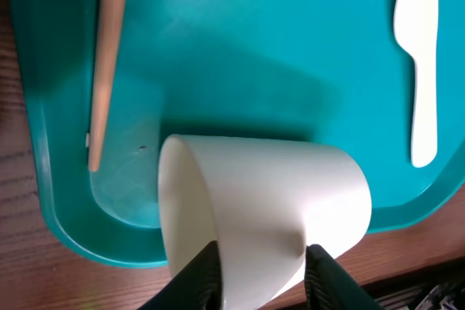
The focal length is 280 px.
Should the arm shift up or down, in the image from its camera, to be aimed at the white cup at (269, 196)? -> up
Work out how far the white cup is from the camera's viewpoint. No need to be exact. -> 10 centimetres
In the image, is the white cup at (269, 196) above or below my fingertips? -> above
